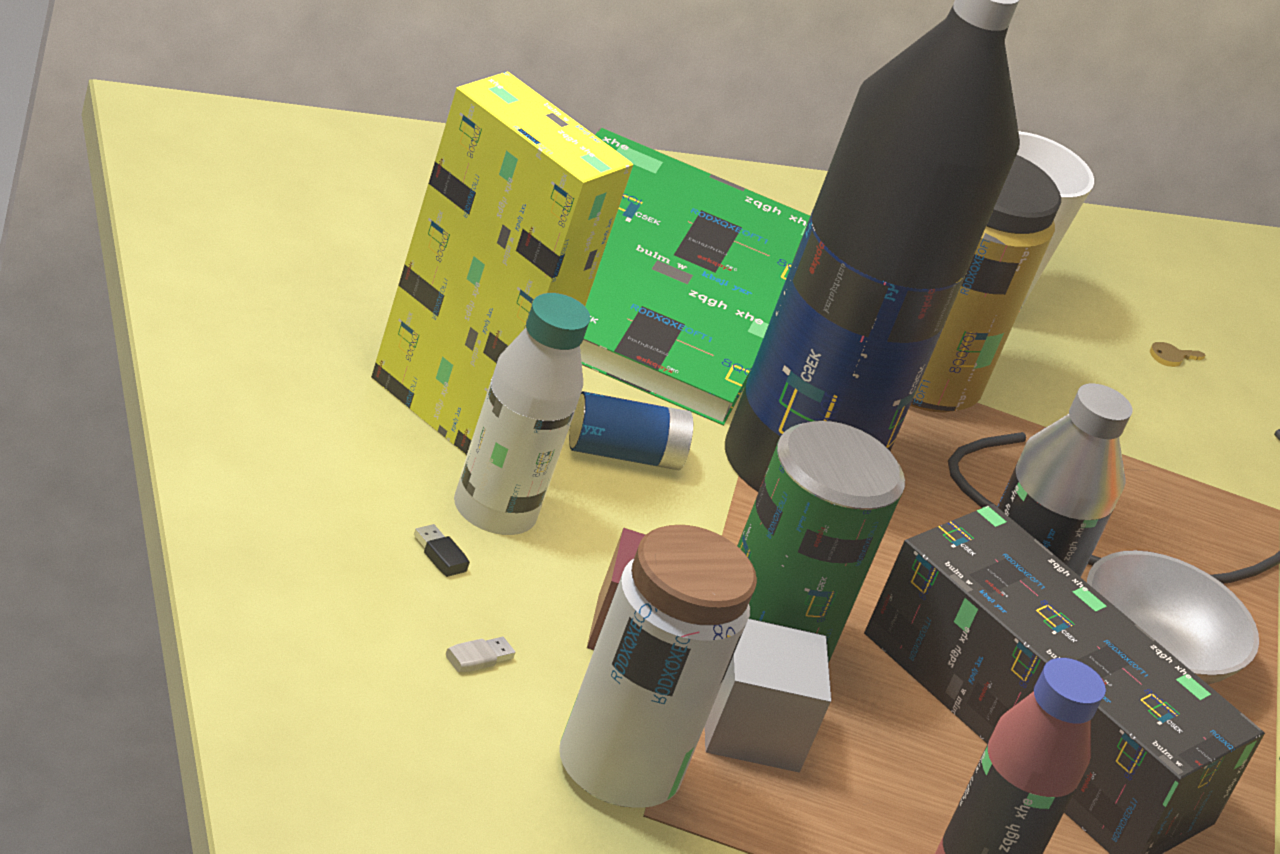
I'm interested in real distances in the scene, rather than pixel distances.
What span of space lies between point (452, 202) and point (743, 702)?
1.007ft

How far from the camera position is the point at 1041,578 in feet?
5.16

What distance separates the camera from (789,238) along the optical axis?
1.87 m

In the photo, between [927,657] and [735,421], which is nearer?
[927,657]

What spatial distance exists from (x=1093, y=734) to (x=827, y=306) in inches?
10.51

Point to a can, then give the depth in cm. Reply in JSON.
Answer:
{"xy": [819, 526], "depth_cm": 149.1}

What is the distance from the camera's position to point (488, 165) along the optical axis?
1553 mm

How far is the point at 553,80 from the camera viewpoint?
202.0cm

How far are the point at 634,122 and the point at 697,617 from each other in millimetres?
744

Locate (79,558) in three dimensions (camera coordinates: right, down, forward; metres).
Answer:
(-0.401, 0.094, 2.190)

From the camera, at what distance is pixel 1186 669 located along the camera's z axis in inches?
60.84

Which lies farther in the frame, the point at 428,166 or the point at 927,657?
the point at 428,166

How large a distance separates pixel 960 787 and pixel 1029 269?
13.63 inches

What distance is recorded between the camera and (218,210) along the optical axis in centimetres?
174.4

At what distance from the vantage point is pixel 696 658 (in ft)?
4.54

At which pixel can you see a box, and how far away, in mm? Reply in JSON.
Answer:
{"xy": [1031, 610], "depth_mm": 1547}

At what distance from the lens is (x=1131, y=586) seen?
1.68 metres

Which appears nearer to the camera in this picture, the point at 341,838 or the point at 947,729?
the point at 341,838

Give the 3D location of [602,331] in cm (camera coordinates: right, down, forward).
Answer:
(-2.1, -5.4, 172.7)
